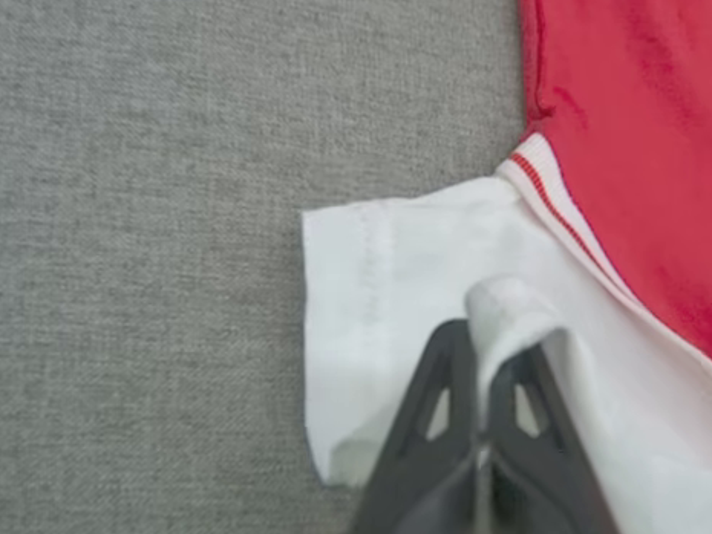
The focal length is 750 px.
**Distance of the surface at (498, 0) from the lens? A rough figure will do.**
I'd say 8 in.

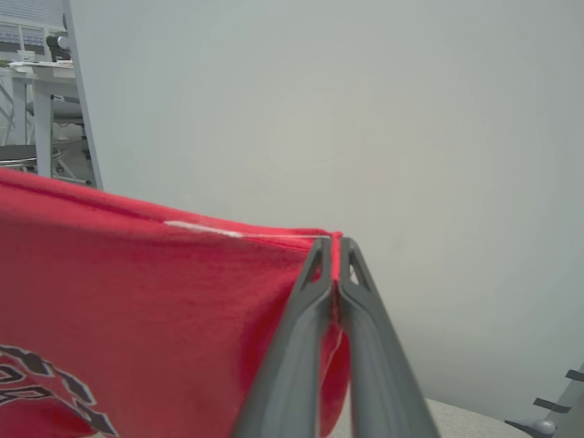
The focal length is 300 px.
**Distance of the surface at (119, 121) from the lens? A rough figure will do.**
I'd say 30 in.

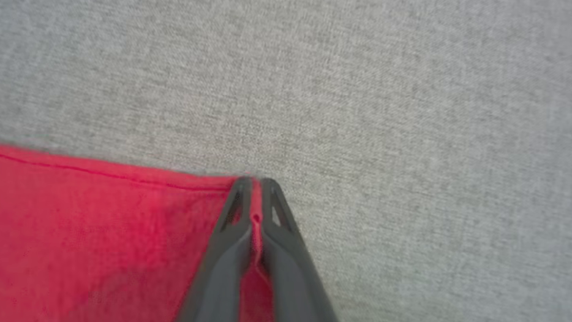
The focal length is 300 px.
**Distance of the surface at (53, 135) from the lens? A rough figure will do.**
I'd say 4 in.

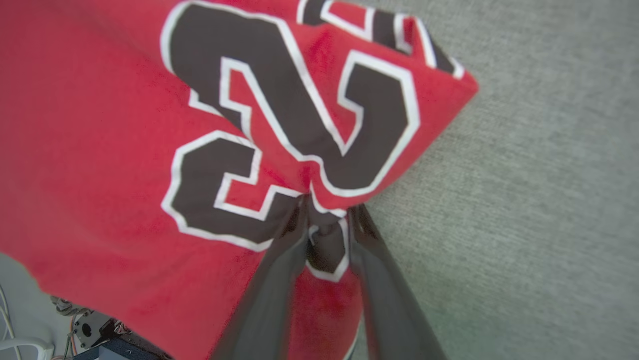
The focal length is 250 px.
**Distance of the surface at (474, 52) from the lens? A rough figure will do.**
I'd say 3 in.

